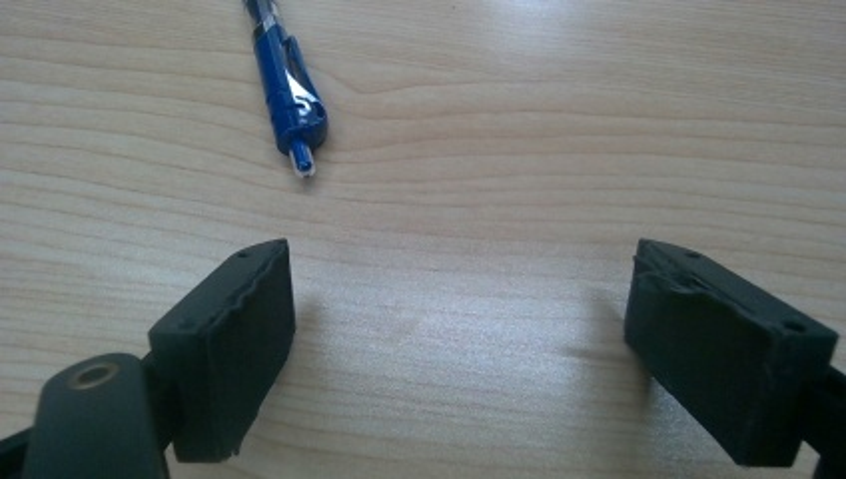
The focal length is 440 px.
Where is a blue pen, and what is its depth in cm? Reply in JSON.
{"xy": [294, 104], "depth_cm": 12.7}
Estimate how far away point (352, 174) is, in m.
0.125
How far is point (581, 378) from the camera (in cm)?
10.0
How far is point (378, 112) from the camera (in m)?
0.137
